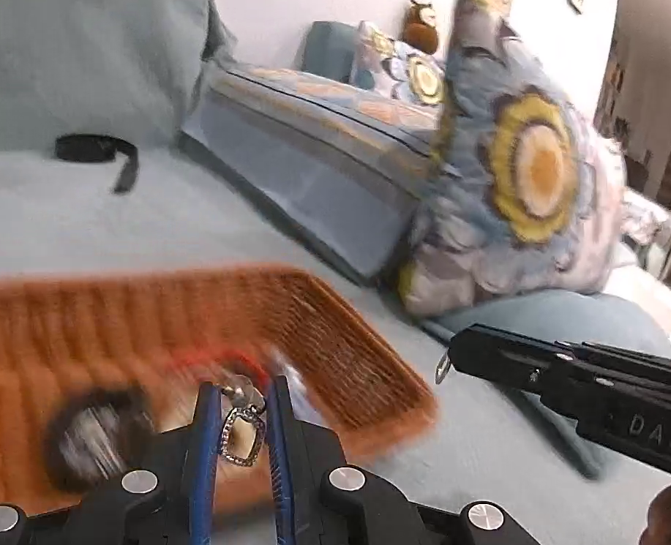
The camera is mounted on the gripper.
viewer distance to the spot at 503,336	0.178 m.
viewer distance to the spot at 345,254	0.607 m.
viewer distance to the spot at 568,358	0.151 m.
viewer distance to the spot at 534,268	0.522 m.
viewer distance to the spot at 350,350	0.329 m.
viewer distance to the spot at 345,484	0.076 m.
